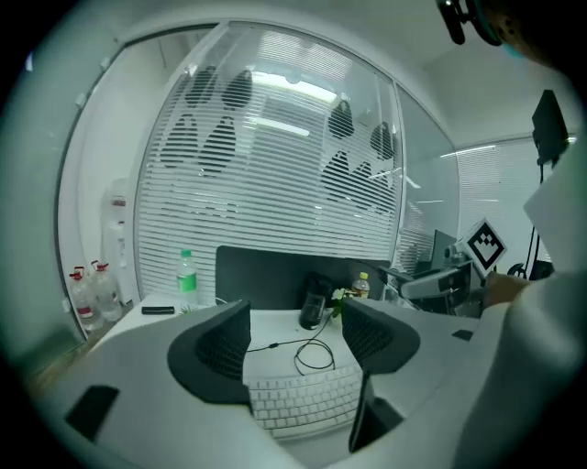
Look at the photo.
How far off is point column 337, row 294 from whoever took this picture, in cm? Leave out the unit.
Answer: 47.2
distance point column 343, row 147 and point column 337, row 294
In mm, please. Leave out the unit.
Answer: 663
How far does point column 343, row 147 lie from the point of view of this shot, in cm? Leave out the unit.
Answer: 58.8
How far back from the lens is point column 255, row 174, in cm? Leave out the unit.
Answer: 49.7
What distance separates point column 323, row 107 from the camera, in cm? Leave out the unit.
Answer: 53.6
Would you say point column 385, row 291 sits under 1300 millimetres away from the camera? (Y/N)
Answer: Y.
